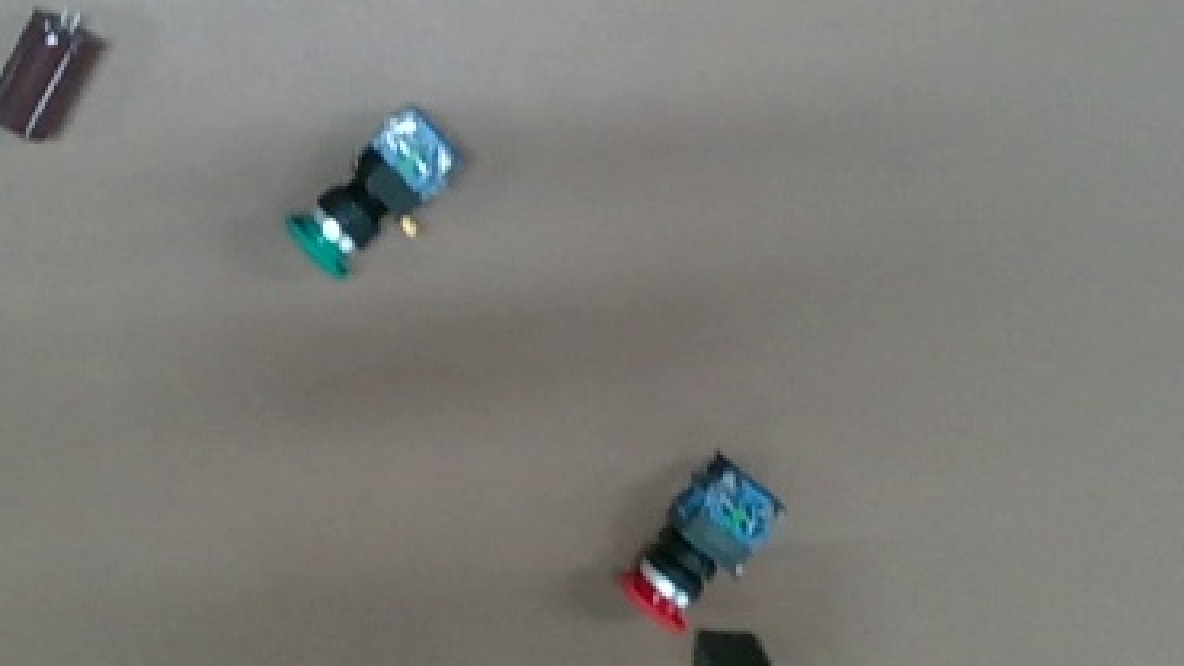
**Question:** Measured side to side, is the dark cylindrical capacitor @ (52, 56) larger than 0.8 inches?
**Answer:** yes

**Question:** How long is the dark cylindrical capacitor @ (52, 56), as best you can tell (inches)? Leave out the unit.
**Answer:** 2.2

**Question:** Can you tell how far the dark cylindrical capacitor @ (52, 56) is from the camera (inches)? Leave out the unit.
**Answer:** 20.6

